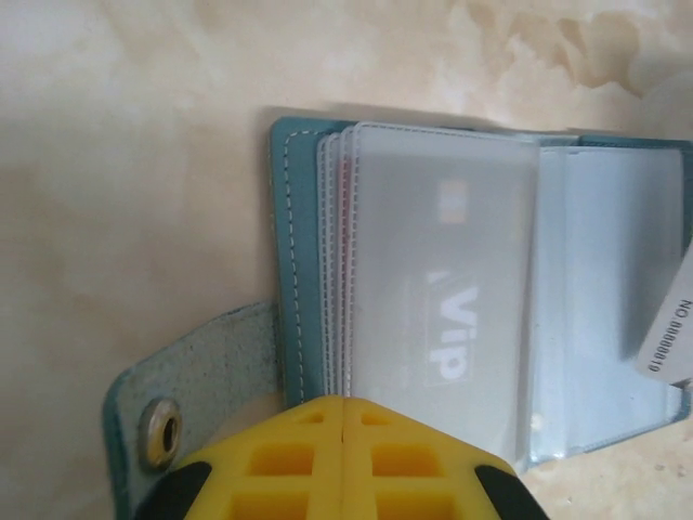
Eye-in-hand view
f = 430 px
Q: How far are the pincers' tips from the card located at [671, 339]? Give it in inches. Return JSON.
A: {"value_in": 4.4}
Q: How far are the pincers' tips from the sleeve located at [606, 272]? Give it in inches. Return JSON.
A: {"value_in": 3.9}
